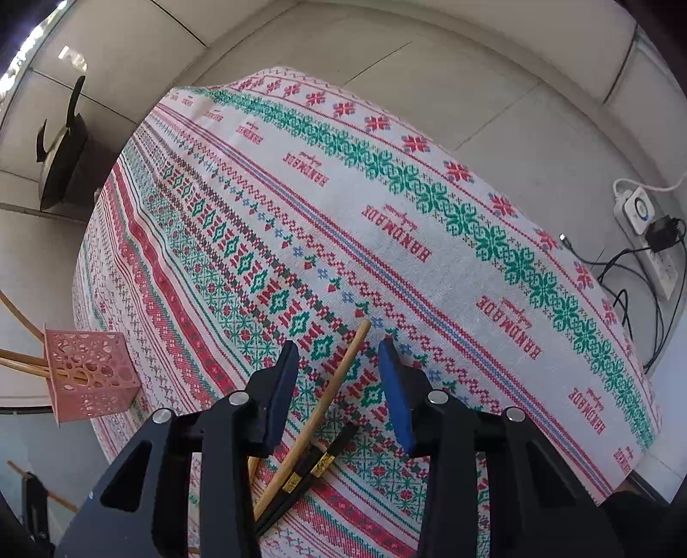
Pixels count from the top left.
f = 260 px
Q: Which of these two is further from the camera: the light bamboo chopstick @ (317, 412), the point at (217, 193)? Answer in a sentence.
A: From the camera's viewpoint, the farther of the light bamboo chopstick @ (317, 412) and the point at (217, 193) is the point at (217, 193).
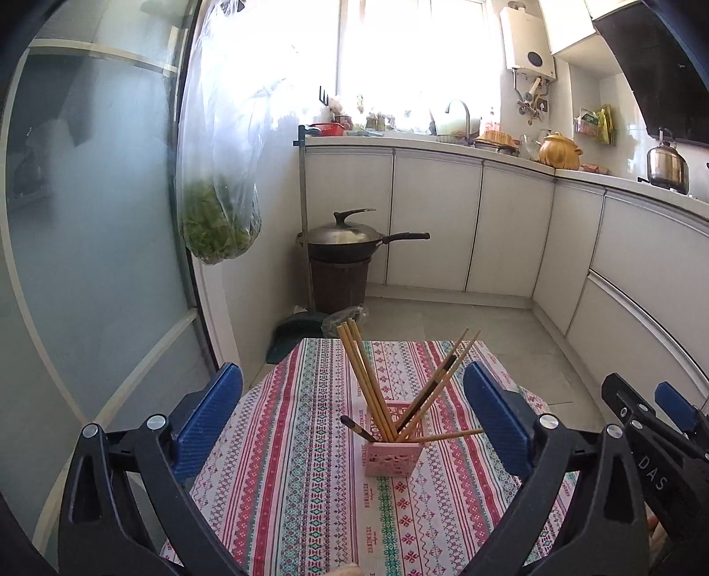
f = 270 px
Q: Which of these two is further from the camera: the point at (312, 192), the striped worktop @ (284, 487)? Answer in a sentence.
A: From the camera's viewpoint, the farther of the point at (312, 192) and the striped worktop @ (284, 487) is the point at (312, 192).
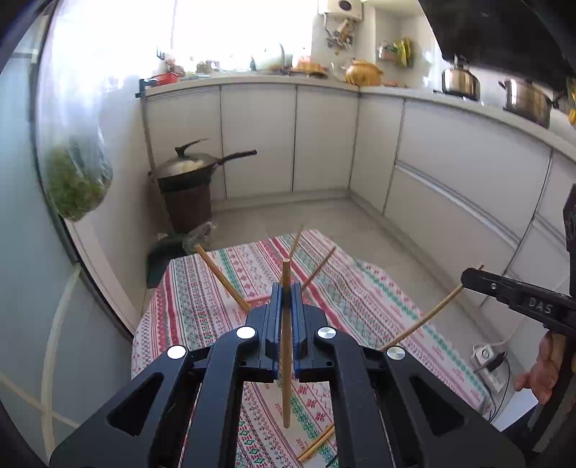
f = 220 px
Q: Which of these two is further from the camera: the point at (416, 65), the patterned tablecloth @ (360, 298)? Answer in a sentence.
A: From the camera's viewpoint, the farther of the point at (416, 65) and the patterned tablecloth @ (360, 298) is the point at (416, 65).
